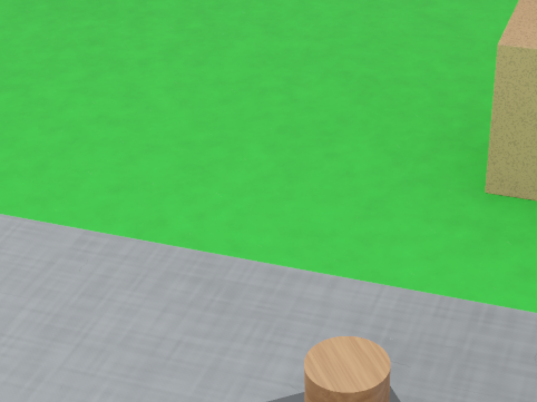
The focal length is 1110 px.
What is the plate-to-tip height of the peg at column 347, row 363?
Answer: 40 mm.
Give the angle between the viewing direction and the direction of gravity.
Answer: 58°.
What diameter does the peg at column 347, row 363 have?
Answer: 44 mm.
